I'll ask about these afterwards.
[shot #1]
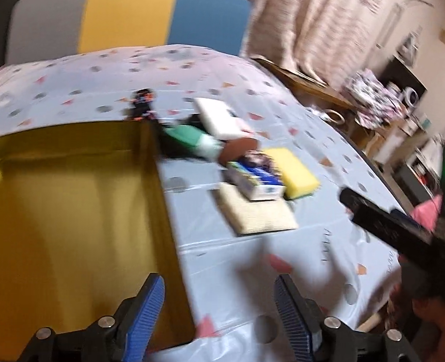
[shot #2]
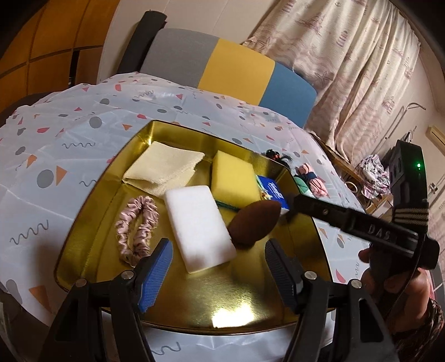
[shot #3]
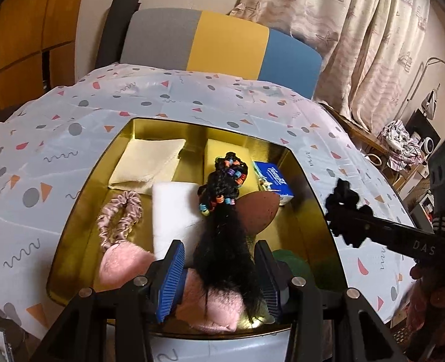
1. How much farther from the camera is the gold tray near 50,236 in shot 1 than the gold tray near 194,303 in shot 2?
47 mm
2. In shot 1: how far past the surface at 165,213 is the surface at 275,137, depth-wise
about 291 mm
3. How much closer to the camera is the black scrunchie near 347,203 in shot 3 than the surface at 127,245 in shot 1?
59 mm
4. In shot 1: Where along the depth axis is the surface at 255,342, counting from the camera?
about 180 mm
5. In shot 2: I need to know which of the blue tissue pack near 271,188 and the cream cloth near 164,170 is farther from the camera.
the blue tissue pack
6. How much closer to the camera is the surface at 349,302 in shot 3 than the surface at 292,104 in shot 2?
873 mm
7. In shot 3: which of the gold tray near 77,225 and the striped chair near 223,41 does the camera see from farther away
the striped chair
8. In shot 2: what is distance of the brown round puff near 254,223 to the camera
about 200 mm
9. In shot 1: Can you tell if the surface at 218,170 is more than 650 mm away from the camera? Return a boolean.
false
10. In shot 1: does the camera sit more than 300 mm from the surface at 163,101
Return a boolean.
true
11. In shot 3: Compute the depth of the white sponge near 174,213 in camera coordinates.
about 190 mm
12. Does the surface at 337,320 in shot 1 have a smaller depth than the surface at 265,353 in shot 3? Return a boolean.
true
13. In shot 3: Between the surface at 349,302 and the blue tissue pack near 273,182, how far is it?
about 225 mm
